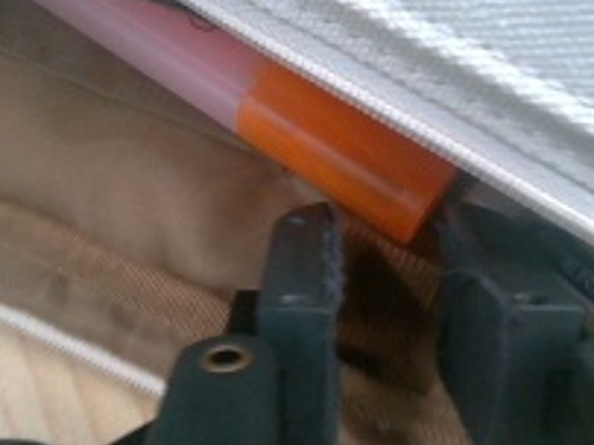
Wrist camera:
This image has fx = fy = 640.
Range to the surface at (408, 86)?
2.4 inches.

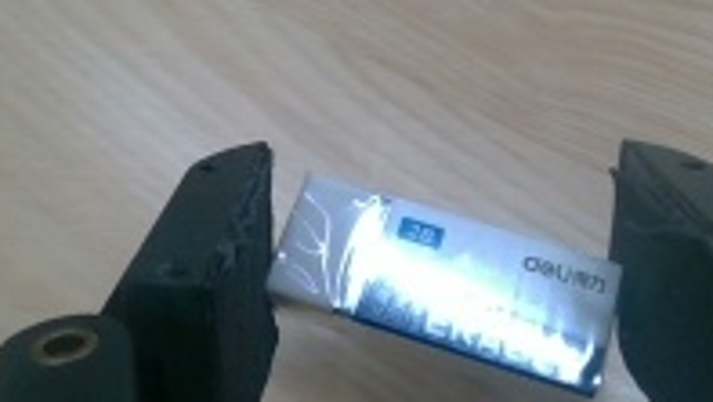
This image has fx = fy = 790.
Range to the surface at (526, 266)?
3.5 inches.

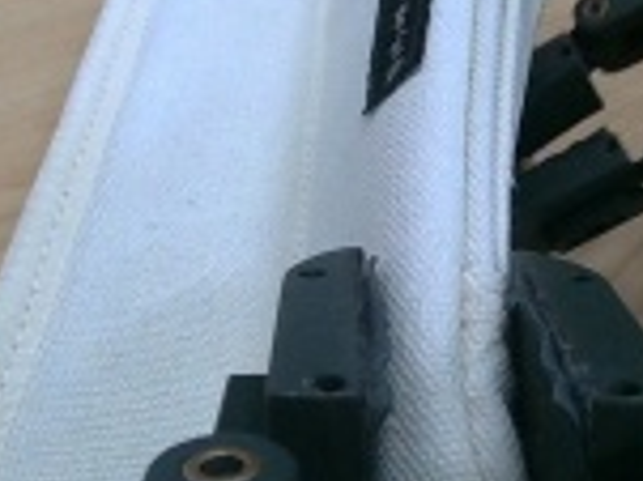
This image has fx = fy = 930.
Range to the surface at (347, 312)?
3.9 inches.

